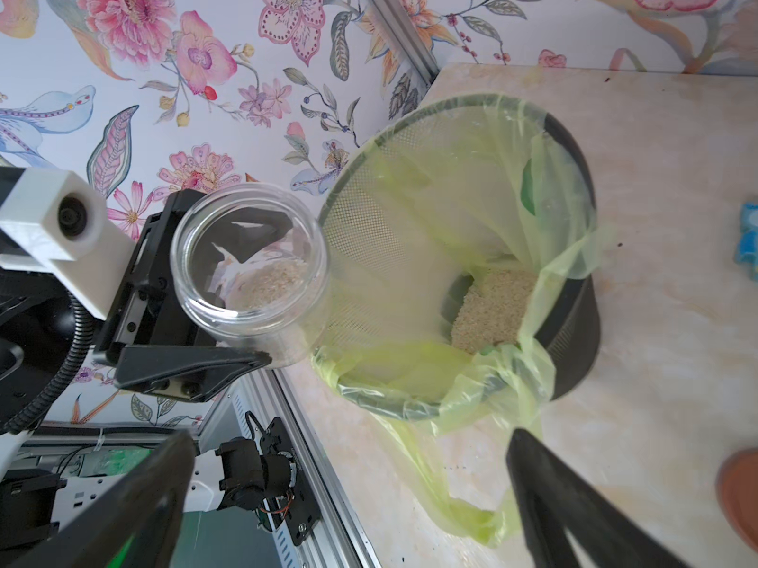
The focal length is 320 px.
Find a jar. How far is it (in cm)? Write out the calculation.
Location: (231, 259)
Opposite edges: (176, 229), (328, 303)
Size in the image = √((328 - 176)² + (303 - 229)²) = 169 px
True size ≈ 9.3 cm
Distance from the camera = focal length · true size / size in the image = 320 · 9.3 / 169 = 17.6 cm
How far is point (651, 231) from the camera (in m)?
0.355
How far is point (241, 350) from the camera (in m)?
0.177
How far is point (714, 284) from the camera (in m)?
0.311
